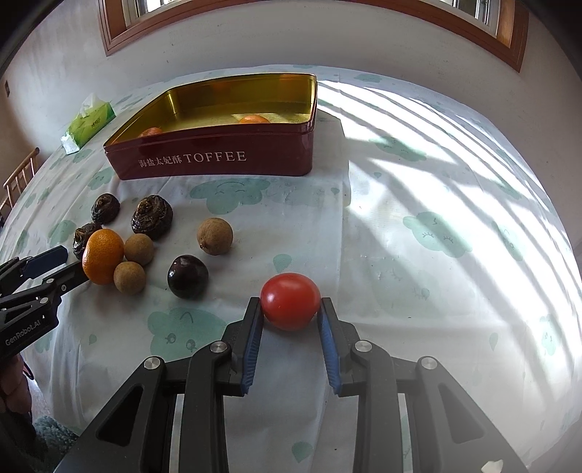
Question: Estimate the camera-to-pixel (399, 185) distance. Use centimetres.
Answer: It's 18.4 centimetres away.

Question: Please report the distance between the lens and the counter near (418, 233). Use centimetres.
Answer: Roughly 15.5 centimetres.

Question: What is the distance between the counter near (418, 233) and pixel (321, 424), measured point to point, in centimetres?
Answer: Just about 15.0 centimetres.

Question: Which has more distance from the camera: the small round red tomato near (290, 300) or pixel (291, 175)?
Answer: Pixel (291, 175) is the farther one.

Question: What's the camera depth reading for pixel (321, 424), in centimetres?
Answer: Looks like 9.1 centimetres.

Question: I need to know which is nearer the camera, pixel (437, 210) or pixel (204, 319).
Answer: That would be pixel (204, 319).

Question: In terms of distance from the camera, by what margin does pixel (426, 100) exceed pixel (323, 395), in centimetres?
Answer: That's about 24.4 centimetres.

